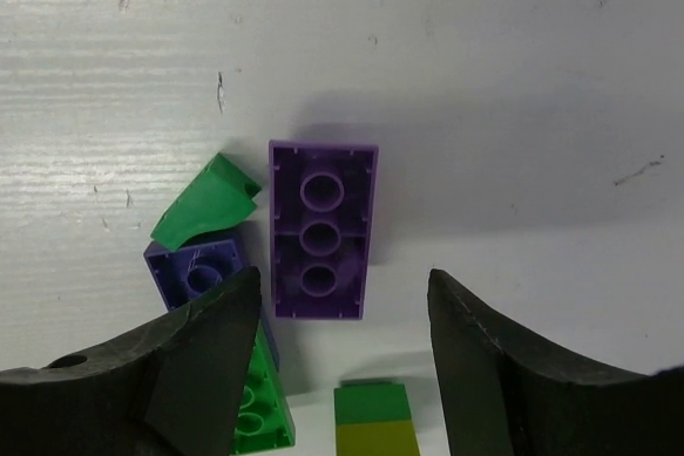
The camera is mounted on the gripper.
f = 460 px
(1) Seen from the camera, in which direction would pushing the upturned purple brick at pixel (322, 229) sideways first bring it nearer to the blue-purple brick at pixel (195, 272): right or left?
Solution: Left.
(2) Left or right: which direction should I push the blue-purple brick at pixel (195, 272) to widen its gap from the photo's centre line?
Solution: Left.
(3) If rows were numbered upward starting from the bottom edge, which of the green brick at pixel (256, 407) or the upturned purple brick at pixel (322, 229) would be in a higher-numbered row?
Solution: The upturned purple brick.
